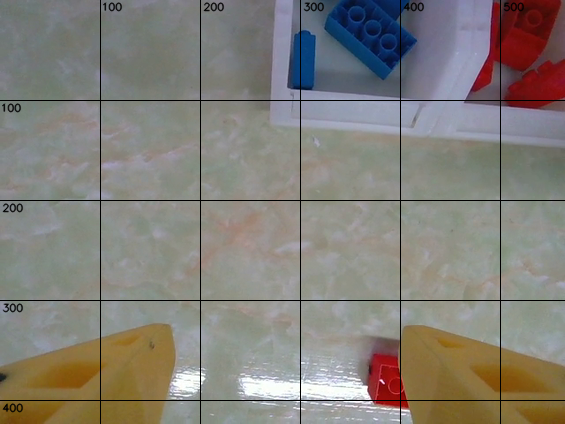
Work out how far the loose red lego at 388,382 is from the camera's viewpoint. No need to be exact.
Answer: 0.26 m
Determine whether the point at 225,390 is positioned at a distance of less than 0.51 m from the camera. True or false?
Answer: true
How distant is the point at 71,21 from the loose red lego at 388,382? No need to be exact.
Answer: 0.38 m
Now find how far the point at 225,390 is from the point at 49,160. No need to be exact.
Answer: 0.23 m
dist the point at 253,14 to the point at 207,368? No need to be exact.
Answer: 0.29 m
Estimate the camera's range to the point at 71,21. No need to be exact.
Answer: 0.27 m
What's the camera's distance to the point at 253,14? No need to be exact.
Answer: 0.28 m
